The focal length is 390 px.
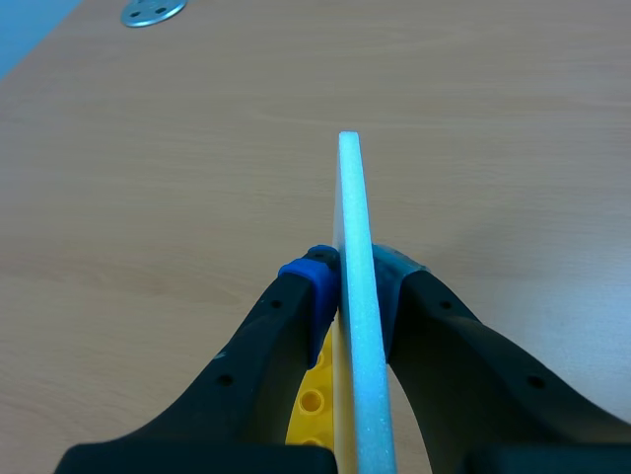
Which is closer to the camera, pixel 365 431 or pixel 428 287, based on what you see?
pixel 365 431

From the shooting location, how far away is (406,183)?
232 millimetres

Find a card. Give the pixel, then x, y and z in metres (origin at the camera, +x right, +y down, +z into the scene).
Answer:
[354,248], at (0.009, 0.001, 0.093)

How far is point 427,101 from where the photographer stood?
26.9 centimetres

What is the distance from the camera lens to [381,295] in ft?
0.34

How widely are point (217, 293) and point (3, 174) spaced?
0.749 feet

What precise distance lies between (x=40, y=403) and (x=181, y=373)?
7.5 centimetres

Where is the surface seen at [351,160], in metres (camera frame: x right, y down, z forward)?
(0.009, -0.024, 0.111)

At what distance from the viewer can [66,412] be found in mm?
188

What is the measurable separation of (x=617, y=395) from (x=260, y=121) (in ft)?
0.85

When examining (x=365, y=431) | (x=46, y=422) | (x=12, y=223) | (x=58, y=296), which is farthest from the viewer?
(x=12, y=223)

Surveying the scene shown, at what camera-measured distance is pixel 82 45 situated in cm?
40.1

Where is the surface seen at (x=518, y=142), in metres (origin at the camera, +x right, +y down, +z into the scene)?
(0.122, -0.062, 0.235)

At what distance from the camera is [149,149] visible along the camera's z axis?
0.29 metres

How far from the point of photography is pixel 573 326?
0.17 metres

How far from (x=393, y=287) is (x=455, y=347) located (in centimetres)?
2.4

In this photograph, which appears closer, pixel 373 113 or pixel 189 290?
pixel 189 290

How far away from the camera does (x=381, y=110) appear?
0.27 m
